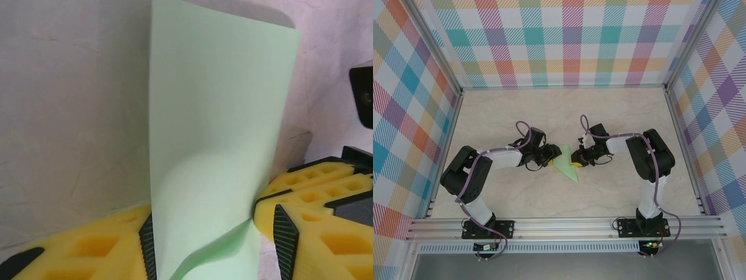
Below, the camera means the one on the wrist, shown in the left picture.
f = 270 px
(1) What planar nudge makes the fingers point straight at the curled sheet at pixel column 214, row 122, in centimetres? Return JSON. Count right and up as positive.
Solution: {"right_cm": -0.2, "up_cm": 2.1}
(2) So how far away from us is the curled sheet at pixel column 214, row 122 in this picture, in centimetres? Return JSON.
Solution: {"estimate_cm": 11.2}
